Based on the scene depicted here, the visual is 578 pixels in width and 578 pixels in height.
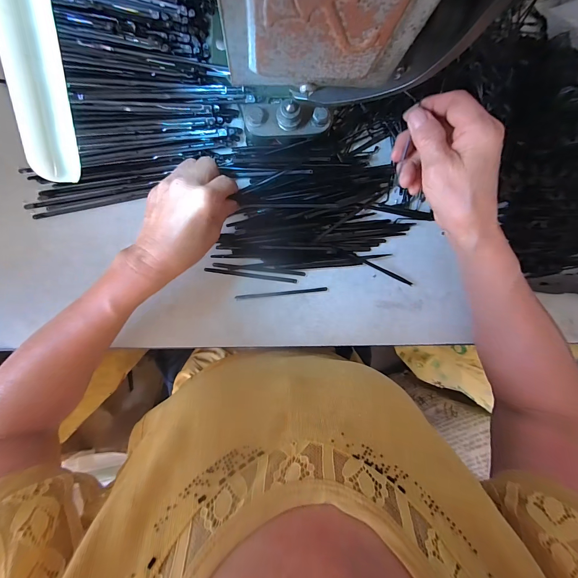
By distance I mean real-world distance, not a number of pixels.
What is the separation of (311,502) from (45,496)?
181mm

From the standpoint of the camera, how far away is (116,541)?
0.175m

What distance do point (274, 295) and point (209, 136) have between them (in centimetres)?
17.6

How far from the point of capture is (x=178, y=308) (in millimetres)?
319

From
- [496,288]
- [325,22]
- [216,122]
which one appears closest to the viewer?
[325,22]

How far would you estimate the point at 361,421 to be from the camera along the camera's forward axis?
0.236m

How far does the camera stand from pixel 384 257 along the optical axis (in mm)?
337

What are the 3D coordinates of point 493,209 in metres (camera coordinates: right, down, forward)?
(0.158, -0.062, 0.239)

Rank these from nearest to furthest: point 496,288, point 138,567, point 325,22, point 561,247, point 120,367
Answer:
point 325,22
point 138,567
point 496,288
point 561,247
point 120,367

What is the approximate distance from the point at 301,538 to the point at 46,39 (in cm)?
26.4

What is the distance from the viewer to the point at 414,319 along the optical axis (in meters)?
0.349

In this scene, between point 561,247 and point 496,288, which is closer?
point 496,288

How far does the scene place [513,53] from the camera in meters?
0.308

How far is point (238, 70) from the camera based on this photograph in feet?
0.519

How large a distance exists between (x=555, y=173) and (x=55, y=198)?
1.701 feet

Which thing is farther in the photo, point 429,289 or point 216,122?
point 429,289

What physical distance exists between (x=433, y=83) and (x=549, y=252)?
21.8 centimetres

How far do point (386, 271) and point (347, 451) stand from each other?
192mm

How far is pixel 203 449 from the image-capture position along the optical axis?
0.214m

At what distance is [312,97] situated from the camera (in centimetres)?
23.0

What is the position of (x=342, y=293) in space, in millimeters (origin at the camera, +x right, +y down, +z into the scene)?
(57, 3, 334)

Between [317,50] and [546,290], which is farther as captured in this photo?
[546,290]

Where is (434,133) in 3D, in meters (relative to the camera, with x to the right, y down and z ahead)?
(0.113, -0.122, 0.236)
